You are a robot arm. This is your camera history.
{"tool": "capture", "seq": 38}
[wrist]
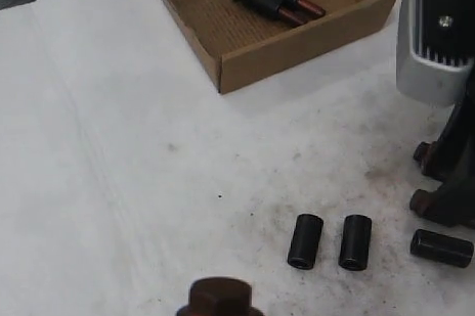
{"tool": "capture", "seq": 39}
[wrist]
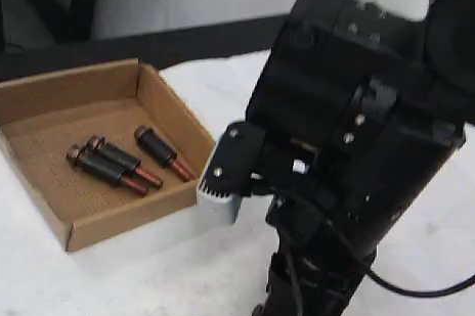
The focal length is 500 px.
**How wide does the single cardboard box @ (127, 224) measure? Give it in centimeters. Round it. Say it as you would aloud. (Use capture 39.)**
seventeen centimetres

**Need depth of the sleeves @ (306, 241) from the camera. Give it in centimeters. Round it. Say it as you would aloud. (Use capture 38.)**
thirty-three centimetres

